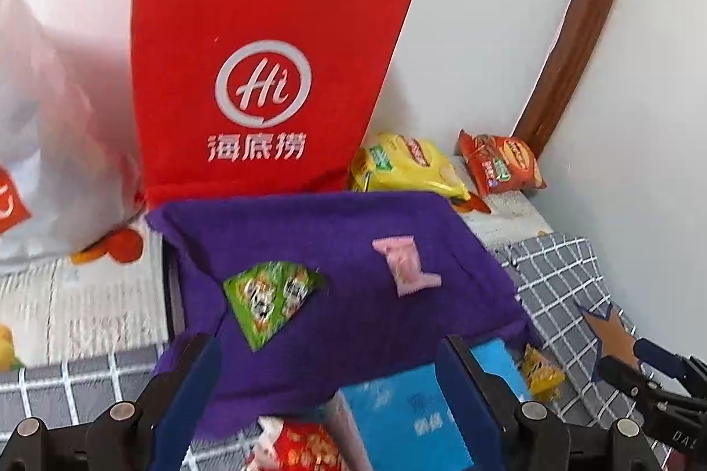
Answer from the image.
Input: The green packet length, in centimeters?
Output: about 8.3 centimeters
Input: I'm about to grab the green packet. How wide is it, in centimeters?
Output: about 5.1 centimeters
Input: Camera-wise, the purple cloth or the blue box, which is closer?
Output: the blue box
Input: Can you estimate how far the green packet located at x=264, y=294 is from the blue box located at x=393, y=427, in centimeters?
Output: about 14.6 centimeters
